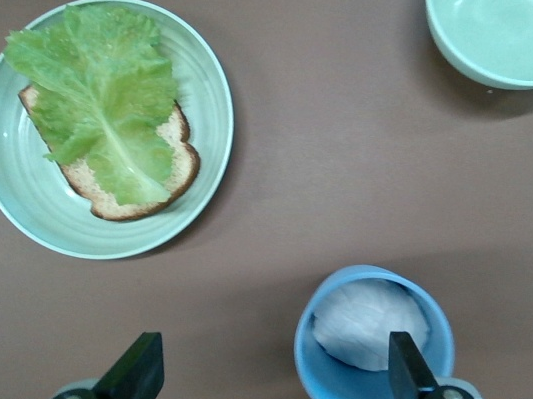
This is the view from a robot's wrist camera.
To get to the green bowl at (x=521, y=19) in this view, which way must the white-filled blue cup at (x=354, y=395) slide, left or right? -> right
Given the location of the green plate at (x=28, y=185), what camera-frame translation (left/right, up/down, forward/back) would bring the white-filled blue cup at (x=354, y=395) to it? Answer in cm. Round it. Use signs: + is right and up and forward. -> [-25, 12, 8]
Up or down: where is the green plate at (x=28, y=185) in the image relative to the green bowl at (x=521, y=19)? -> down
